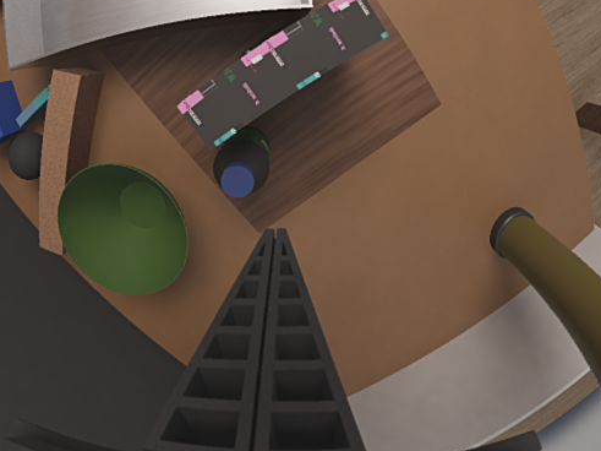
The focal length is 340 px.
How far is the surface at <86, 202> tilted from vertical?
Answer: 31°
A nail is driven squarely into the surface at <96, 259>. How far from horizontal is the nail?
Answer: 26°
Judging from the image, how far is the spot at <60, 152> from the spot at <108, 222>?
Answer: 12.3 cm
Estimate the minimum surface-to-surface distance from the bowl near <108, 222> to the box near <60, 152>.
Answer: 1.6 cm
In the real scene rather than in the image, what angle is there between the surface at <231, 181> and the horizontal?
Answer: 0°
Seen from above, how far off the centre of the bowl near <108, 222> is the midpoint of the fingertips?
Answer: 20.9 cm
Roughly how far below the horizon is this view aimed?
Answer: 63°
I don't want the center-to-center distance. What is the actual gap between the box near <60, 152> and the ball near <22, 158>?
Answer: 0.9 cm
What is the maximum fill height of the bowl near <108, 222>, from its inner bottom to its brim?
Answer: 8.9 cm
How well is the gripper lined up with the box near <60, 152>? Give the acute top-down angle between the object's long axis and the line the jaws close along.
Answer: 68°
